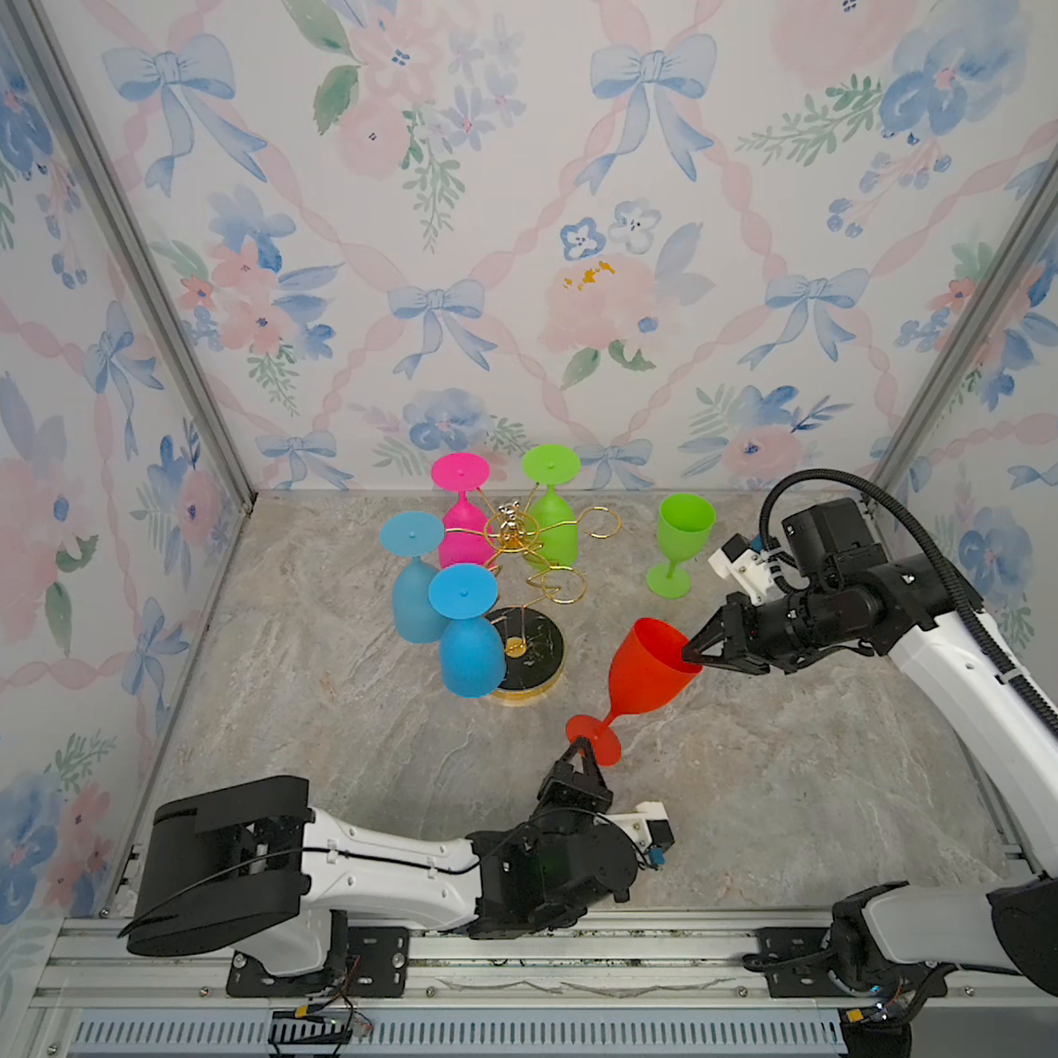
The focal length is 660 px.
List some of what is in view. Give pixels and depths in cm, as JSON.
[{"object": "pink wine glass", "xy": [467, 536], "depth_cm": 77.5}, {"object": "teal blue wine glass", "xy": [414, 535], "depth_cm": 77.3}]
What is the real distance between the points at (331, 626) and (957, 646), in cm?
84.6
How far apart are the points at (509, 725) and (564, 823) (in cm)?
28.7
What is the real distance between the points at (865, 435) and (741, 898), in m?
0.811
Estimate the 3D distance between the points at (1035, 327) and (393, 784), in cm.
106.7
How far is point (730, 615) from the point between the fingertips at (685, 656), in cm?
8.2
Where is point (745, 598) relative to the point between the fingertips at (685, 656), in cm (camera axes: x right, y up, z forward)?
4.3, 6.8, -7.0
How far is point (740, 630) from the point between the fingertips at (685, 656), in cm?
10.8
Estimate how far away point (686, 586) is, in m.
1.111
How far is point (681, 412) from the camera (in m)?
1.135
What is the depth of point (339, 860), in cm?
46.8
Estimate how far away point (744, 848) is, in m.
0.845
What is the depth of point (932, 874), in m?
0.825
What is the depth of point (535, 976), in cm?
75.3
